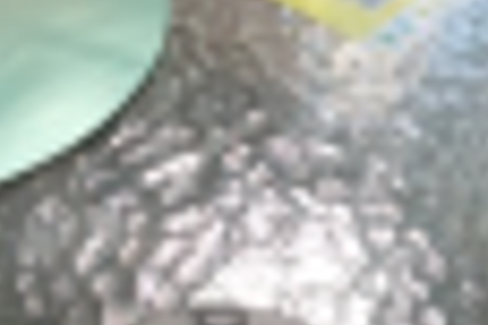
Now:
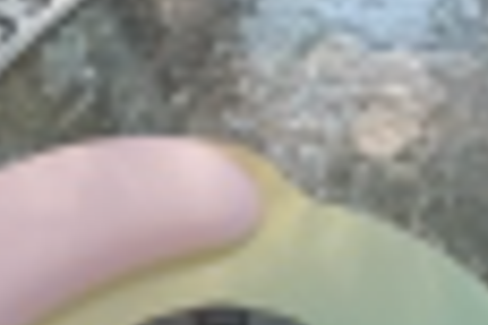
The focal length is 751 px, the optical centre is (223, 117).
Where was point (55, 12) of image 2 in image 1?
out of view
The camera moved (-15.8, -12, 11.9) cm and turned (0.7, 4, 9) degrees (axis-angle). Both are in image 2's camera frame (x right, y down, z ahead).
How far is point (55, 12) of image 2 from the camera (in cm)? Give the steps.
In image 1: out of view, so can't triangulate
Depth by eye: about 36.5 cm
